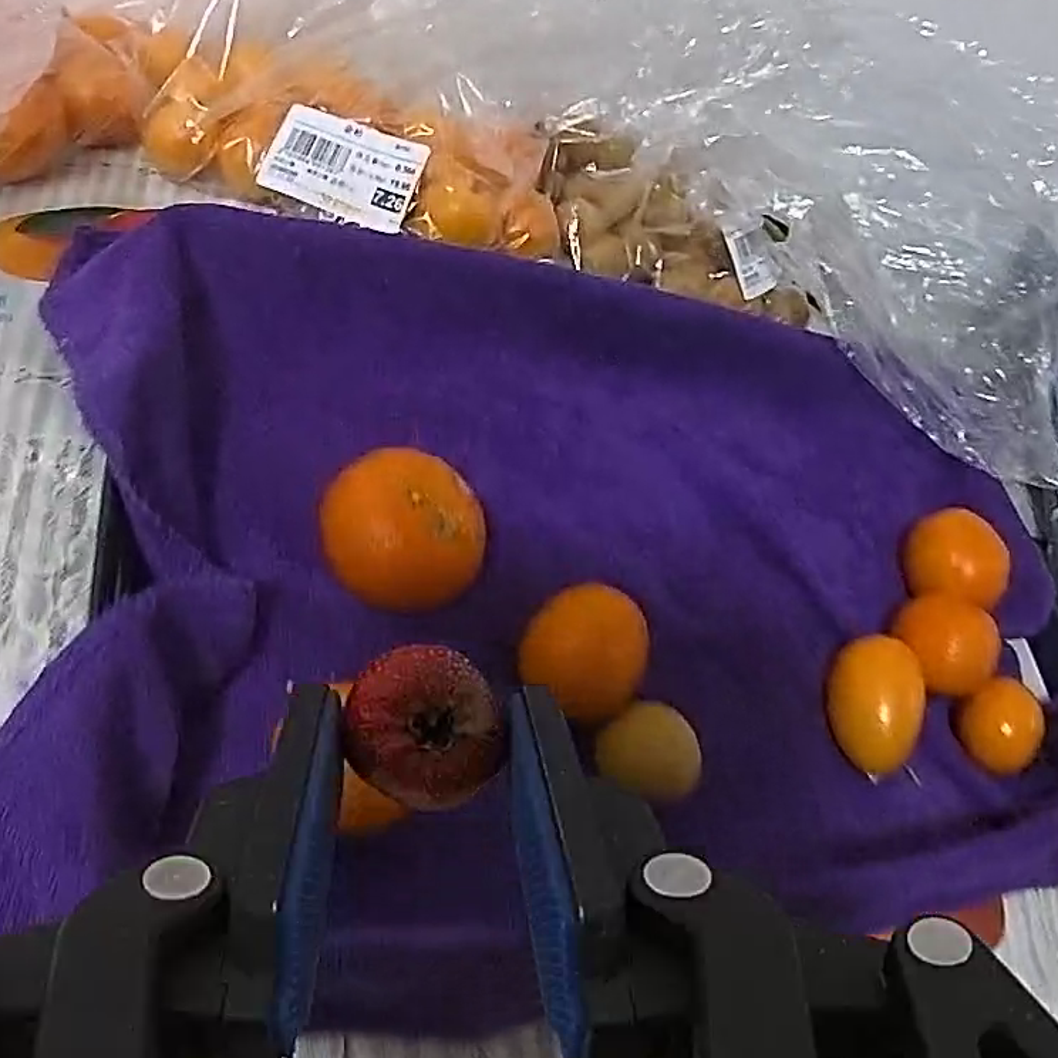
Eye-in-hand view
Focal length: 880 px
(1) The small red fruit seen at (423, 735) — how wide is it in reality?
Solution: 21 mm.
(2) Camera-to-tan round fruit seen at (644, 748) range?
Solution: 197 mm.
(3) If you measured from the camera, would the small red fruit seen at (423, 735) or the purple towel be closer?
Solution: The small red fruit.
